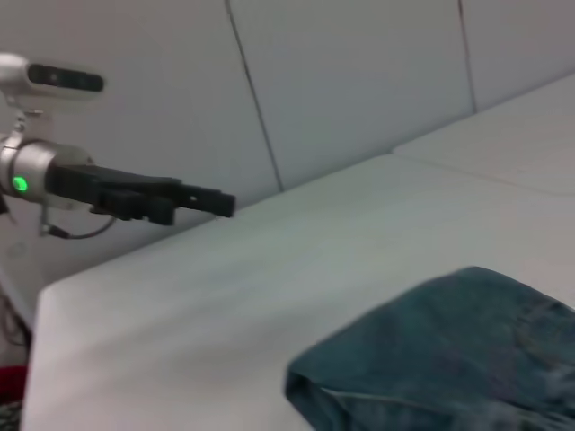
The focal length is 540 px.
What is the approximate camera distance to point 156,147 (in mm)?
836

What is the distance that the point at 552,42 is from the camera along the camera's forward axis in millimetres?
1015

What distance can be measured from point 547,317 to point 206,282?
1.308 feet

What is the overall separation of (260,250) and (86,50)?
0.370 m

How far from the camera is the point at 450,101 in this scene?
98.2cm

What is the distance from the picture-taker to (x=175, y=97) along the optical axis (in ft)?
2.692

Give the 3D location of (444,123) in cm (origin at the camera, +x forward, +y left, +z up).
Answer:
(99.4, -27.4, 17.0)

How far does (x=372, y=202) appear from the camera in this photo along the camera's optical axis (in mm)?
760

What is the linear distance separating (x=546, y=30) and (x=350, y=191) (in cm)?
51.0

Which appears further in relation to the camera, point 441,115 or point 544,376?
point 441,115

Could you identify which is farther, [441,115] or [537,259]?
[441,115]

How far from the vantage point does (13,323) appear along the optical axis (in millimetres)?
1925

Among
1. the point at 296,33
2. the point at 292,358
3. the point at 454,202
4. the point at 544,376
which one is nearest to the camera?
the point at 544,376

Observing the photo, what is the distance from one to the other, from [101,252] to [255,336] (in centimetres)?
44.0

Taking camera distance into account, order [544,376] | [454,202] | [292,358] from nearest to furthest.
1. [544,376]
2. [292,358]
3. [454,202]

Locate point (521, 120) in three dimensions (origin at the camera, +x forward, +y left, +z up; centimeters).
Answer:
(89.8, -37.3, 15.7)

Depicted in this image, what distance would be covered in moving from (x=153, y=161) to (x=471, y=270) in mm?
537

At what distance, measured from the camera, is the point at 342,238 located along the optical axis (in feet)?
2.224

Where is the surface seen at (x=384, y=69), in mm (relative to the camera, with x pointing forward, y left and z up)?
(918, -152, 248)

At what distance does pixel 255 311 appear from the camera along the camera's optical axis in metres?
0.569

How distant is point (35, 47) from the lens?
742mm

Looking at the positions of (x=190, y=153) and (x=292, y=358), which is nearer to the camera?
(x=292, y=358)

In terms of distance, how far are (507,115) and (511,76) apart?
0.331 feet
